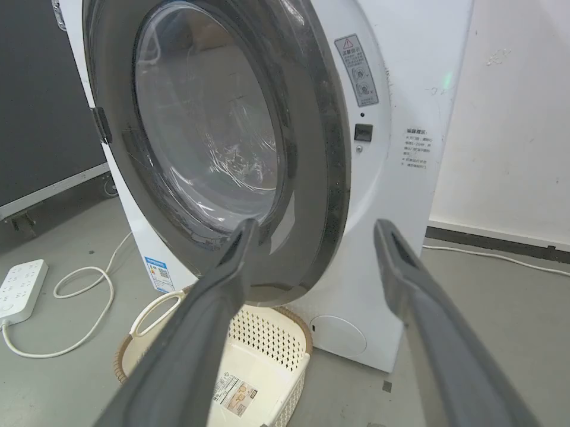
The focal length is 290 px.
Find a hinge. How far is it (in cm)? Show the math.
Location: (99, 116)
Edge pixels: (96, 106), (108, 143)
Size in pixels = √((108 - 96)² + (143 - 106)²) = 39 px
Real size ≈ 6.2 cm
Depth = focal length · real size / size in pixels = 290 · 6.2 / 39 = 46.1 cm
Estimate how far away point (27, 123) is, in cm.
91.9
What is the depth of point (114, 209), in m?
1.224
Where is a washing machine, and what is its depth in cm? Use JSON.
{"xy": [276, 99], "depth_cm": 25.7}
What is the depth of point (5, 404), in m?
0.534
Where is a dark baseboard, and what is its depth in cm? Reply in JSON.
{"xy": [532, 249], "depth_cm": 86.1}
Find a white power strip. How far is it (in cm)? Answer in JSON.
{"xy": [12, 307], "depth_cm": 72.0}
